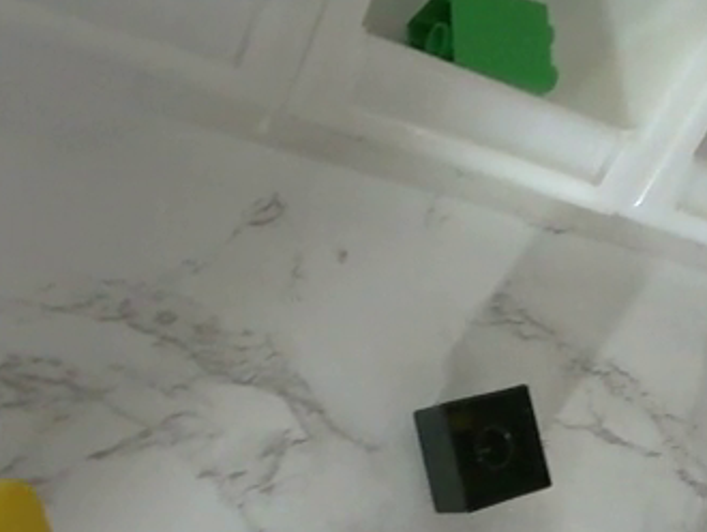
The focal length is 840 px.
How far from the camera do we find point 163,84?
0.258 m

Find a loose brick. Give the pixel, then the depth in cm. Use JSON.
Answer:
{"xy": [485, 449], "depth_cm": 24.4}

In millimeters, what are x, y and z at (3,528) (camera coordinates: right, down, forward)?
(-36, 27, 92)

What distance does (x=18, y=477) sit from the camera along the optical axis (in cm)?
21.6

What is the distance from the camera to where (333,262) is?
0.264 m

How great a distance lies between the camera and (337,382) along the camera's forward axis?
254 mm

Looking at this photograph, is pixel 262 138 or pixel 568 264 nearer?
pixel 262 138

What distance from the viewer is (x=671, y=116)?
256 millimetres

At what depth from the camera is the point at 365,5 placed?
223mm

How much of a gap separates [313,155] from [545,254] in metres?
0.091

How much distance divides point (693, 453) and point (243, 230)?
18.4 cm

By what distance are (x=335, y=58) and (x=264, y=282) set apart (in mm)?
69

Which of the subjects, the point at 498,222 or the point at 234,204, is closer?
the point at 234,204

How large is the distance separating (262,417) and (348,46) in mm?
106

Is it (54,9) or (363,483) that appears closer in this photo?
(54,9)

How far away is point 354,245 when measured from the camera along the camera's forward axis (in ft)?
0.881

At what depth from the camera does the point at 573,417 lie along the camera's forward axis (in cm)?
28.4

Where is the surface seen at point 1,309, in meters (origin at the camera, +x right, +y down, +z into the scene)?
(-0.089, 0.011, 0.225)
